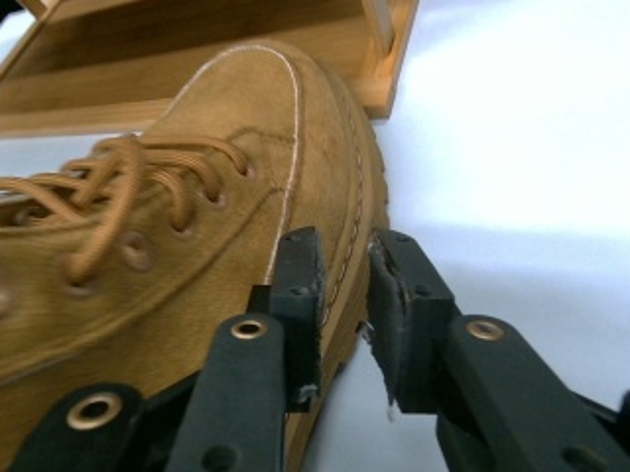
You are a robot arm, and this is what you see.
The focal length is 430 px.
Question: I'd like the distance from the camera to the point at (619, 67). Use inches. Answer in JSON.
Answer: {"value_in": 7.4}

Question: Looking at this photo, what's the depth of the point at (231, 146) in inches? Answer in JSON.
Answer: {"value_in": 6.7}

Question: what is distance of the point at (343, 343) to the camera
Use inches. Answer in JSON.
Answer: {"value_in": 6.3}

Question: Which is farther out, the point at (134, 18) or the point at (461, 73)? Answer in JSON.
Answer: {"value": "point at (134, 18)"}

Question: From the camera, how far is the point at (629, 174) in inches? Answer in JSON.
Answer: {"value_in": 6.5}

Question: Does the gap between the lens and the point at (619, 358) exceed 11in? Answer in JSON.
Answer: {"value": false}

